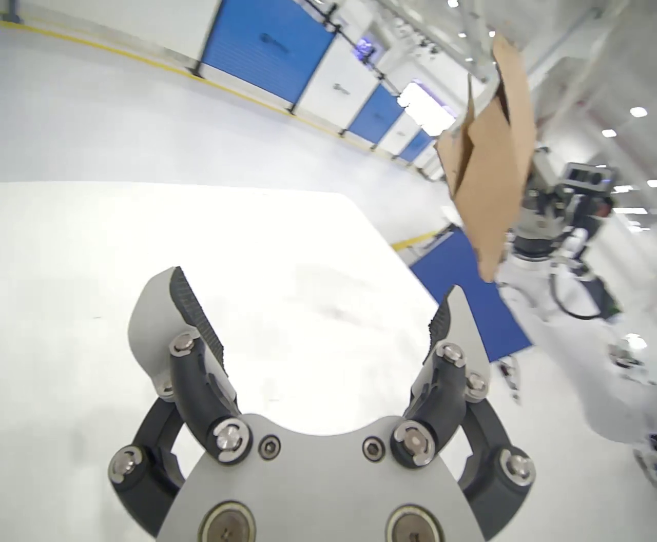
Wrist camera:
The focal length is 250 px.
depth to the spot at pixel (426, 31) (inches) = 172.8
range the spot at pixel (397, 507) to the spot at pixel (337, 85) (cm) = 468.1
